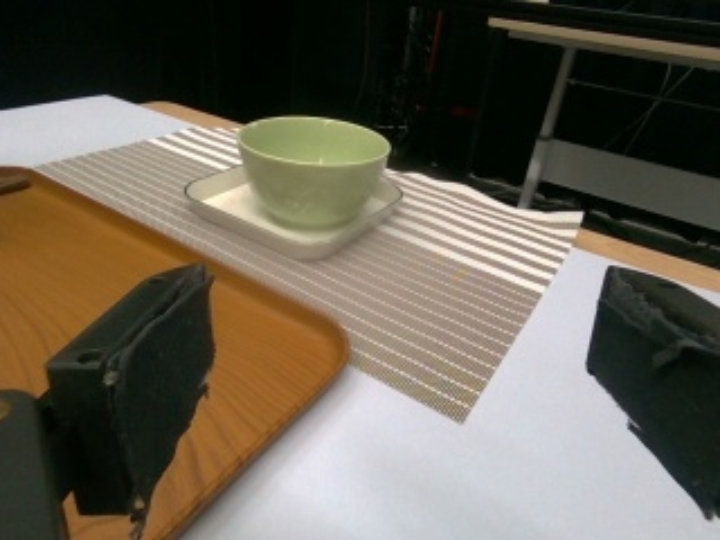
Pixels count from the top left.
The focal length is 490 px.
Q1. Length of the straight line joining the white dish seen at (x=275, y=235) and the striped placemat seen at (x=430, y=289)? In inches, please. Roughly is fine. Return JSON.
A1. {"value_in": 5}

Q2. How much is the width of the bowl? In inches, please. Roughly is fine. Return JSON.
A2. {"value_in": 4}

